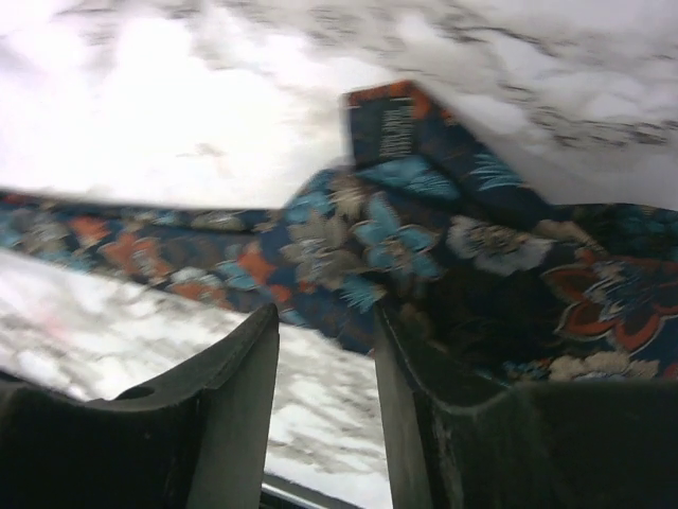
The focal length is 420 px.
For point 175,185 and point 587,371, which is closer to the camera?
point 587,371

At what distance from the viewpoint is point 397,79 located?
5.03 inches

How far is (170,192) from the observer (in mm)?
188

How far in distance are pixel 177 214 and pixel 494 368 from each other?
0.148 metres

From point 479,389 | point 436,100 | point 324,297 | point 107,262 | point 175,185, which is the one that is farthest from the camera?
point 107,262

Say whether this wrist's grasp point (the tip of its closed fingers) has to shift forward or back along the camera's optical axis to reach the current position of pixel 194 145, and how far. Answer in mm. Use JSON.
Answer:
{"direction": "forward", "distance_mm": 19}

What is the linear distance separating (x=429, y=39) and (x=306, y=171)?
0.062 meters

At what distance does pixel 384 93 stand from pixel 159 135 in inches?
3.86

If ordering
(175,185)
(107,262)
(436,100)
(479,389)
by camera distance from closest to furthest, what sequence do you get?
1. (479,389)
2. (436,100)
3. (175,185)
4. (107,262)

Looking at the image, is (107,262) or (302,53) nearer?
(302,53)

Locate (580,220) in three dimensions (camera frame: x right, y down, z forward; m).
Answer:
(0.071, -0.011, 0.123)

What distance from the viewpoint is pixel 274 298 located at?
17.6 centimetres

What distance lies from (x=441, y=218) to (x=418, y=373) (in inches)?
2.46

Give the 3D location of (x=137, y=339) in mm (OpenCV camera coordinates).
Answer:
(-135, 55, 273)

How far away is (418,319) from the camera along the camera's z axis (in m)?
0.147

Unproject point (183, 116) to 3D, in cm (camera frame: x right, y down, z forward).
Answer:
(-6.2, -5.5, 16.2)

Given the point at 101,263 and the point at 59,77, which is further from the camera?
the point at 101,263

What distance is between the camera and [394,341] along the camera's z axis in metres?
0.103

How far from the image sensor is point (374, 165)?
138mm

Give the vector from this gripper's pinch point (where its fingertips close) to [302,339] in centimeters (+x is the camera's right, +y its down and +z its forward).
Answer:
(-1.4, 2.3, 6.5)

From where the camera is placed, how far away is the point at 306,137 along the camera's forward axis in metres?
0.149

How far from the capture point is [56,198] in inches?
8.61

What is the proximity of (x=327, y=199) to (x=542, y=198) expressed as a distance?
0.229 feet

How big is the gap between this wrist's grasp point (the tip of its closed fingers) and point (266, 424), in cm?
4.3

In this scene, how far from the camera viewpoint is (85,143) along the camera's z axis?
18.9 cm

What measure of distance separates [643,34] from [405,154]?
67 millimetres

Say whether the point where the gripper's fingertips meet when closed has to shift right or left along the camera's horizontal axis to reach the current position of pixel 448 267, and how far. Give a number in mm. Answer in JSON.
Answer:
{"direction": "right", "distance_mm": 41}
